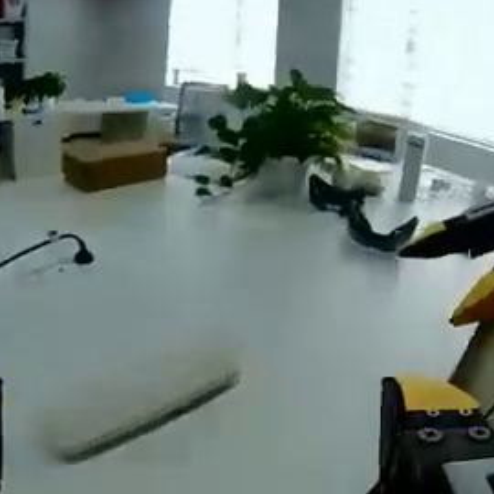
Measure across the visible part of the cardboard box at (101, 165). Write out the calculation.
Real span: about 32.5 cm
Endpoints: (63, 165), (165, 165)
Apparent span = 165 - 63 = 102 px
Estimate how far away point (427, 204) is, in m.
1.175
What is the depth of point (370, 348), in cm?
49.8
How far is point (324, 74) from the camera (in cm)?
283.3
